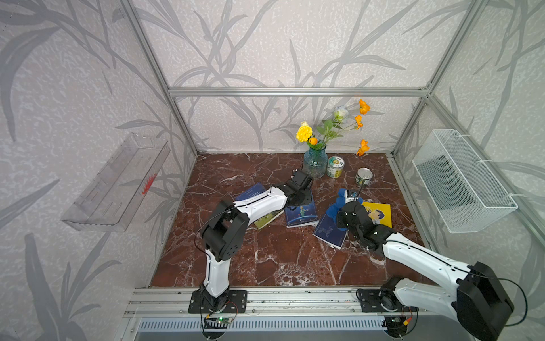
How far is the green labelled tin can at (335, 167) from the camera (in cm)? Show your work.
Actual span ≈ 11.9 cm
Edge pixels: (333, 178), (337, 156)
Apparent span = √((337 − 333)² + (178 − 156)²) = 22 px
Focal length ≈ 210 px
Distance = focal length × actual span ÷ apparent span = 210 × 11.9 ÷ 22 = 113.6 cm
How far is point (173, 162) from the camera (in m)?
1.048
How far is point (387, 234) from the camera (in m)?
0.596
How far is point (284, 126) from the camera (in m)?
1.144
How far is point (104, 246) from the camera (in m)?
0.658
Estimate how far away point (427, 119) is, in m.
1.009
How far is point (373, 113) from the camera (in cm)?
107.6
